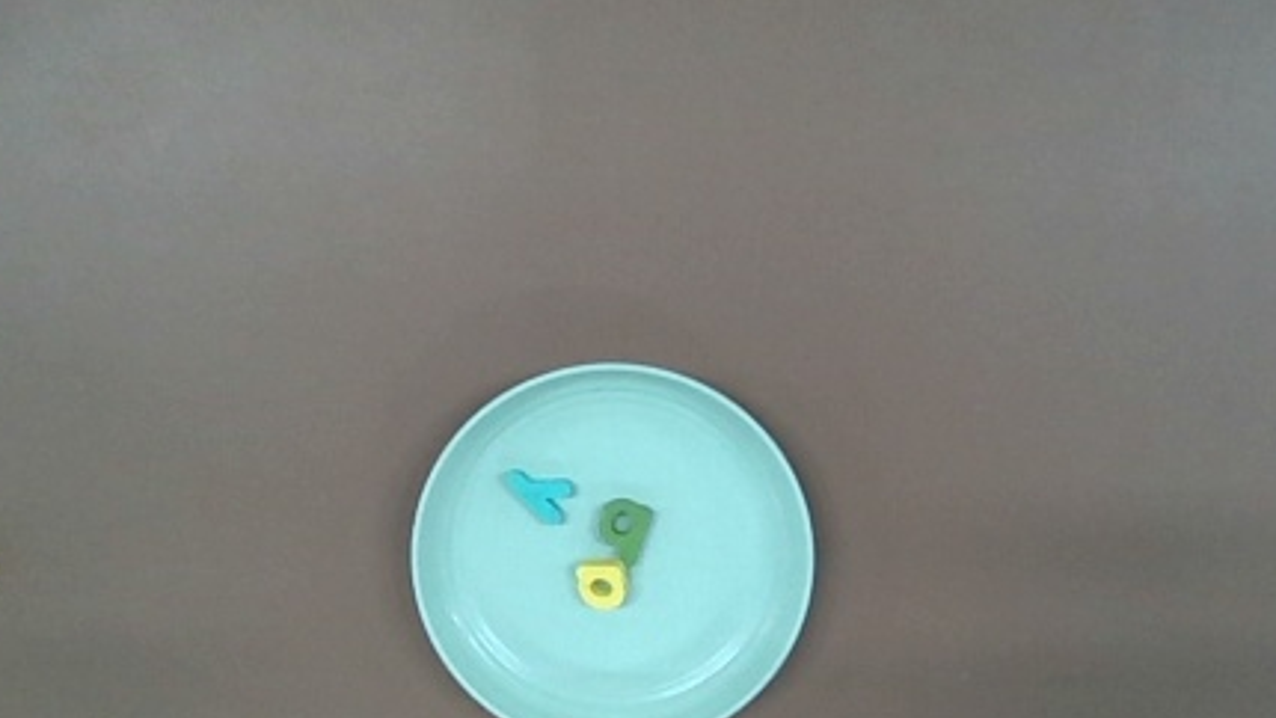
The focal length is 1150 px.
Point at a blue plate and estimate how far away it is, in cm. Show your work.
Location: (597, 651)
Endpoints: (413, 559), (811, 559)
Span in pixels = 811 − 413 = 398 px
Physical span ≈ 19.7 cm
Depth = focal length × physical span ÷ span in pixels = 1150 × 19.7 ÷ 398 = 56.9 cm
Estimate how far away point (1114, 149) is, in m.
0.54
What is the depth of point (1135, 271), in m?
0.55
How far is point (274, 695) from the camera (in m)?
0.61
